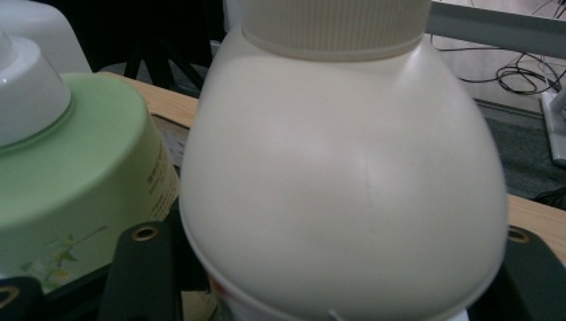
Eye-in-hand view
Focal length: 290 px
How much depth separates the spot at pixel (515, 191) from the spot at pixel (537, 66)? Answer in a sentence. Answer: The camera's distance to the spot at pixel (537, 66) is greater than its distance to the spot at pixel (515, 191) by 0.53 meters.
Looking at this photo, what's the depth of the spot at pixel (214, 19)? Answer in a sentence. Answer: In camera coordinates, the spot at pixel (214, 19) has a depth of 1.49 meters.
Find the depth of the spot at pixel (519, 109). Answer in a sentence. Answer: From the lens, the spot at pixel (519, 109) is about 1.37 meters away.
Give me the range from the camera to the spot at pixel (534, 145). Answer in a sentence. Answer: The depth of the spot at pixel (534, 145) is 1.22 meters.
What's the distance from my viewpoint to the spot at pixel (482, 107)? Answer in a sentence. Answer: Looking through the camera, the spot at pixel (482, 107) is about 1.38 meters away.
